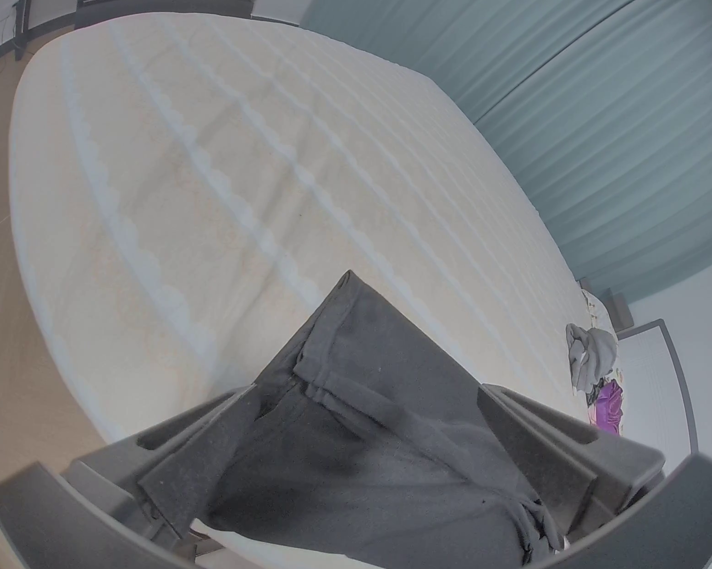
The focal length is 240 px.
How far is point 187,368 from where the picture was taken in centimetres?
11.2

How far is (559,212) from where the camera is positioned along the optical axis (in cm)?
116.4

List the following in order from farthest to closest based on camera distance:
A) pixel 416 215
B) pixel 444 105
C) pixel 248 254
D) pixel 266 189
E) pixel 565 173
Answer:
pixel 565 173, pixel 444 105, pixel 416 215, pixel 266 189, pixel 248 254

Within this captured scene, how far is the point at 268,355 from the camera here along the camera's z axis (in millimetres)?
140

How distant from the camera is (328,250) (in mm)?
194

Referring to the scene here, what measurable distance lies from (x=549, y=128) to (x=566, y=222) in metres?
0.602

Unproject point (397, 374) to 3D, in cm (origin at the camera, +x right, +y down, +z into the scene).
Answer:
(3.0, 6.6, 16.9)

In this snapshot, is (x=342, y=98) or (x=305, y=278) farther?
(x=342, y=98)

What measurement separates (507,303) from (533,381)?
0.140 m

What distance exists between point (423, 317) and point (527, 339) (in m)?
0.266

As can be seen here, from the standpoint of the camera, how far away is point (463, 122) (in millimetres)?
828

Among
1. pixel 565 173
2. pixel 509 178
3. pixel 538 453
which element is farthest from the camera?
pixel 565 173

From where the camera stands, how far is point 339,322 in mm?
159

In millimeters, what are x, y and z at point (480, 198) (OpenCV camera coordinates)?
(278, -193, 471)

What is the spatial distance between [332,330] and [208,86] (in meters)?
0.278

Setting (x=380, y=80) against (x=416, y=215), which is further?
(x=380, y=80)

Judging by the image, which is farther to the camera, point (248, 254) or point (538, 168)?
point (538, 168)

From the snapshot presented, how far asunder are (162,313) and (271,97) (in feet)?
0.849

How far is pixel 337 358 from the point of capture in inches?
5.85

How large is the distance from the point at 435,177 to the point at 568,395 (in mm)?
563

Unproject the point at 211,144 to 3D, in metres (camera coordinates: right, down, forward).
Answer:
(-0.123, -0.116, 0.164)

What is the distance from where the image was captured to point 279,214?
7.10 inches

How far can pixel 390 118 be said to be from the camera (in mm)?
373
